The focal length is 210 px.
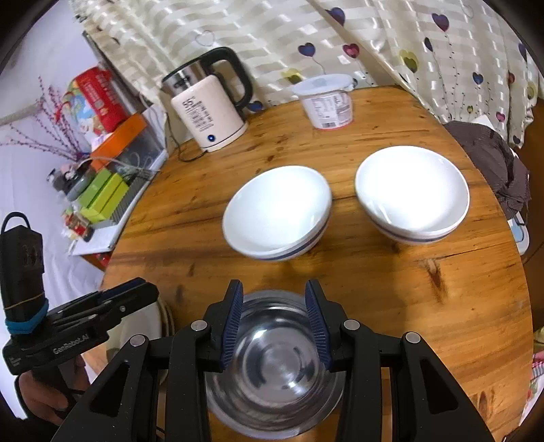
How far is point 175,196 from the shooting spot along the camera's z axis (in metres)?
0.438

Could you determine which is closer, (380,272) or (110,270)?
(380,272)

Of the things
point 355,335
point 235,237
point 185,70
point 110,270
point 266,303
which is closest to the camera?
point 355,335

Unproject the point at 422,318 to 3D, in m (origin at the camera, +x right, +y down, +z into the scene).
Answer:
(0.134, 0.078, 0.137)

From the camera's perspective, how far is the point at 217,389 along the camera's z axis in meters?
0.141

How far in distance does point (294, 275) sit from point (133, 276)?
1.044 ft

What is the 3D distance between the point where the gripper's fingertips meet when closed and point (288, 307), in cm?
4.8

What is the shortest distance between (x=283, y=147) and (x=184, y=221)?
23.1cm

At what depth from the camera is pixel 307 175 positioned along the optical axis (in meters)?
0.211

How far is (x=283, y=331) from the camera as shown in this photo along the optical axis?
0.592ft

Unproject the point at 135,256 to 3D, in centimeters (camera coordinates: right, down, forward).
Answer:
(-28.6, 5.3, 37.2)

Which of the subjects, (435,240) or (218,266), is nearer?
(435,240)

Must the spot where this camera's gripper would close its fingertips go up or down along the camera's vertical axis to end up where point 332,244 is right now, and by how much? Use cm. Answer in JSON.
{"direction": "up", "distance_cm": 2.1}

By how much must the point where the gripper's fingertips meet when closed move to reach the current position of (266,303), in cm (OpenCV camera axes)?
(-0.5, 2.7, 4.4)

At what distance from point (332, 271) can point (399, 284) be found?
7.1 centimetres

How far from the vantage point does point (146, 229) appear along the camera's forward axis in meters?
0.413

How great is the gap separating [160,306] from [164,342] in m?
0.197

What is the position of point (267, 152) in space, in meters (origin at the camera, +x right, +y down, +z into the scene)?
(-0.007, -0.152, 0.384)

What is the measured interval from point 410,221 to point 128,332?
0.397m

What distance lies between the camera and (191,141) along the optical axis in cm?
65.0

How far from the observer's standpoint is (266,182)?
9.20 inches

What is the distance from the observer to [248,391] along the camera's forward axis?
0.501 feet

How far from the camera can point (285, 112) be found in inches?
18.95

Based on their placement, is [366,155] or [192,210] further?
[192,210]

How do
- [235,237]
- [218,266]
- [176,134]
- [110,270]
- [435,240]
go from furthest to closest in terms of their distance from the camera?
1. [176,134]
2. [110,270]
3. [218,266]
4. [235,237]
5. [435,240]

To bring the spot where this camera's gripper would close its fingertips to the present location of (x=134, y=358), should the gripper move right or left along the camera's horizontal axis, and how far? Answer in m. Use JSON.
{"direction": "left", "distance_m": 0.050}

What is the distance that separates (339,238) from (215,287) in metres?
0.159
